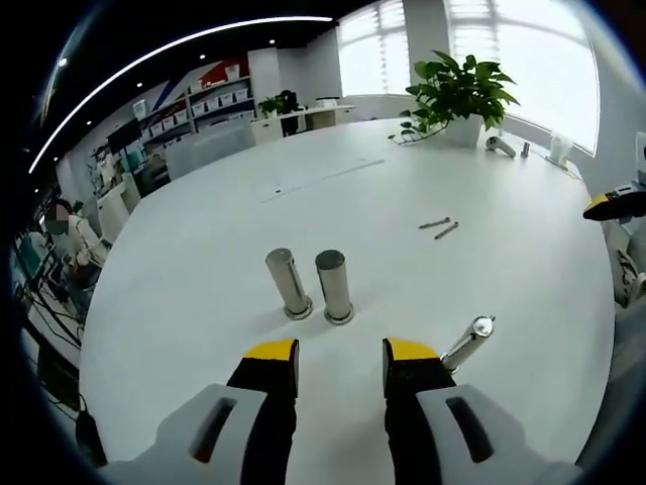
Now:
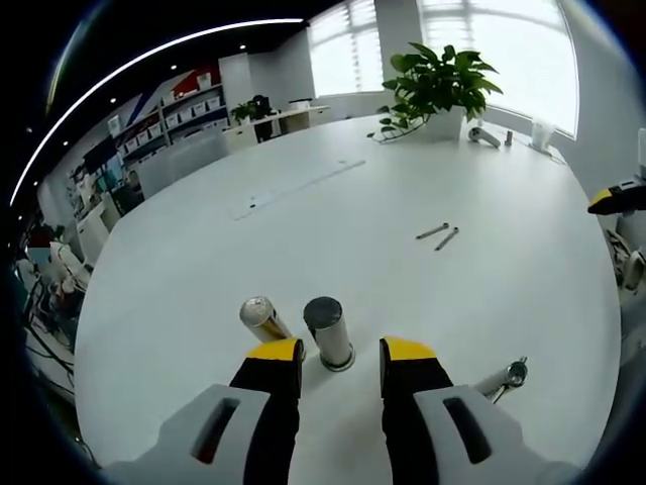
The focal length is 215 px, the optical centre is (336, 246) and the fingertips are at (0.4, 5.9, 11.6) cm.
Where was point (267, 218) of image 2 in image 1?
[289, 205]
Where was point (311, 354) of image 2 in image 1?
[318, 309]
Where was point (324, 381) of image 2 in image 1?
[325, 332]
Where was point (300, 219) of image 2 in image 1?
[319, 205]
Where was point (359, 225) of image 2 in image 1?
[371, 214]
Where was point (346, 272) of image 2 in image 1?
[354, 249]
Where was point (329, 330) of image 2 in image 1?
[333, 274]
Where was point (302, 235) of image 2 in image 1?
[319, 218]
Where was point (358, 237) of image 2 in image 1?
[369, 224]
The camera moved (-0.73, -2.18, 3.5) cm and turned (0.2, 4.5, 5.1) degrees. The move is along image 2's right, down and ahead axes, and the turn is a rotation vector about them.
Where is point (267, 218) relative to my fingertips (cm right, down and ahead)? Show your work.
In image 1: (289, 205)
Lens distortion: small
With the camera's turn undone = (289, 205) rotated by (-0.2, -4.5, -5.1) degrees = (267, 210)
Disparity in y = 210 - 218 = -8 px, too small to triangulate
Estimated depth ≈ 30.0 cm
Right of the camera ≈ -10.1 cm
Down from the camera ≈ -4.1 cm
Offset = (right, down, depth) - fingertips = (-10.1, -4.1, 30.0) - (0.4, 5.9, 11.6) = (-10.5, -10.0, 18.4) cm
If I closed now, would that point be between the fingertips? no
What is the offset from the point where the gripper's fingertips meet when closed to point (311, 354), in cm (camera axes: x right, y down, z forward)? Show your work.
In image 1: (318, 309)
Lens distortion: too large to triangulate
Estimated depth ≈ 14.6 cm
Right of the camera ≈ -1.9 cm
Down from the camera ≈ 8.1 cm
Offset = (right, down, depth) - fingertips = (-1.9, 8.1, 14.6) - (0.4, 5.9, 11.6) = (-2.3, 2.2, 3.0) cm
If I closed now, would that point be between the fingertips? no
